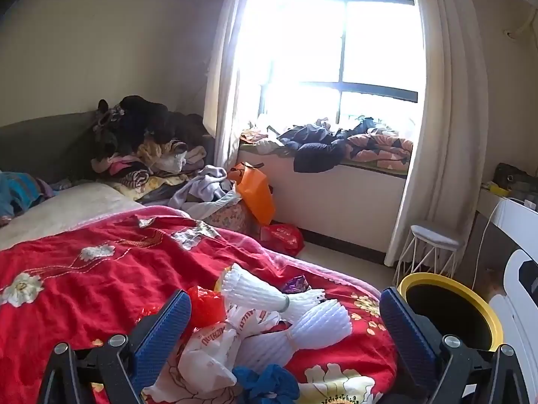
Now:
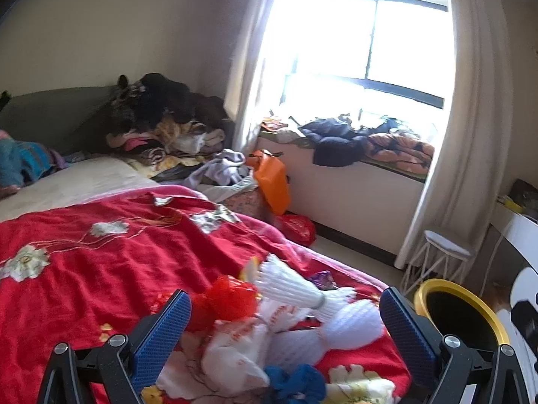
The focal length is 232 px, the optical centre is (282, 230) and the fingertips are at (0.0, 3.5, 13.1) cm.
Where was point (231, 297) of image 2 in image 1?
[201, 306]
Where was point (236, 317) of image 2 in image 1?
[207, 324]
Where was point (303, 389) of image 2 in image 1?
[275, 389]
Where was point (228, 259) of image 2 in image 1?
[206, 272]
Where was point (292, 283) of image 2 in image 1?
[253, 289]
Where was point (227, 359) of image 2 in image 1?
[198, 362]
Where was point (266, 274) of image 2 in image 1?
[229, 282]
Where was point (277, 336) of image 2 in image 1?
[247, 339]
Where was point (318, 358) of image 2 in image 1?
[288, 358]
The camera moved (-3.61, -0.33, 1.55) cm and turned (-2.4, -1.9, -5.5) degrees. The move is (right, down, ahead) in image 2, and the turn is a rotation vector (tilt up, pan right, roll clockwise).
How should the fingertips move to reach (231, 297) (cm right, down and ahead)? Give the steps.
Match in image 1: (201, 306)
Lens distortion: too large to triangulate
Estimated depth ≈ 21.1 cm
Right of the camera ≈ -4.8 cm
Down from the camera ≈ 6.4 cm
From the fingertips = (right, down, depth) − fingertips = (-4.8, 6.4, 21.1) − (0.0, 3.5, 13.1) = (-4.8, 2.9, 8.0) cm
Between the fingers? no
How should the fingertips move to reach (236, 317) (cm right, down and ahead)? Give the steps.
Match in image 1: (207, 324)
Lens distortion: too large to triangulate
Estimated depth ≈ 21.1 cm
Right of the camera ≈ -4.4 cm
Down from the camera ≈ 8.5 cm
From the fingertips = (right, down, depth) − fingertips = (-4.4, 8.5, 21.1) − (0.0, 3.5, 13.1) = (-4.4, 5.0, 8.0) cm
Between the fingers? no
